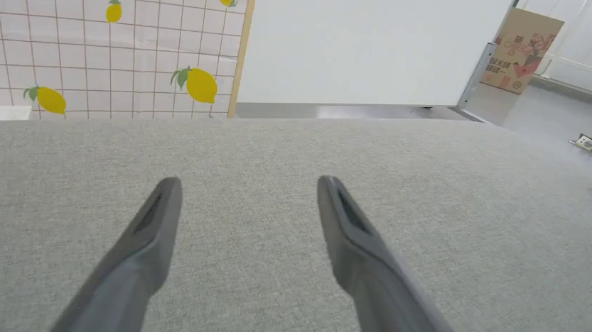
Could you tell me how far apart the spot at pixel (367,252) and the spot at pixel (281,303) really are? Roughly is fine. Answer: about 10 cm
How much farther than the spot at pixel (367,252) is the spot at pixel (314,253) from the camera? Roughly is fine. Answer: about 12 cm
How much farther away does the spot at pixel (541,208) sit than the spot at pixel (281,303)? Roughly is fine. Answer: about 18 cm
